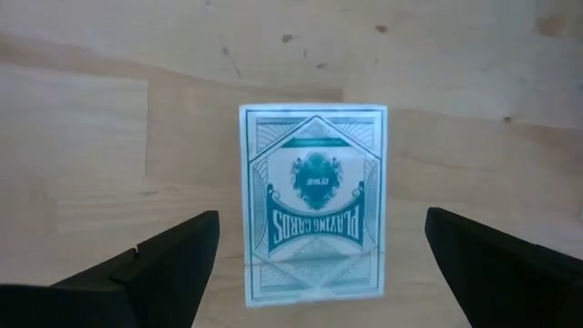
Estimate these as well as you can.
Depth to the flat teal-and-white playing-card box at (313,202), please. Looks like 0.131 meters.
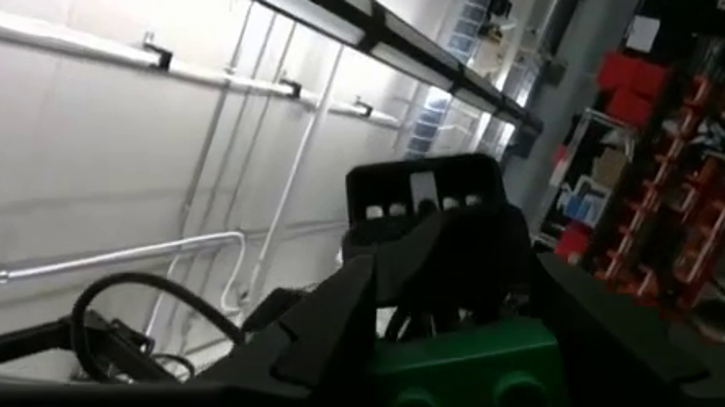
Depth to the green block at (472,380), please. Looks like 0.081 meters.
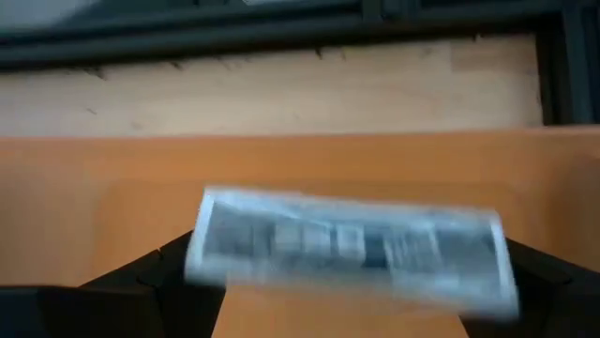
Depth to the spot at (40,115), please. Looks like 0.195 meters.
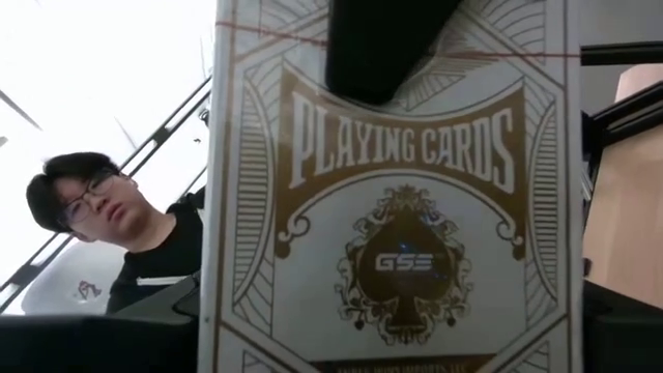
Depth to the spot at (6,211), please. Looks like 2.237 meters.
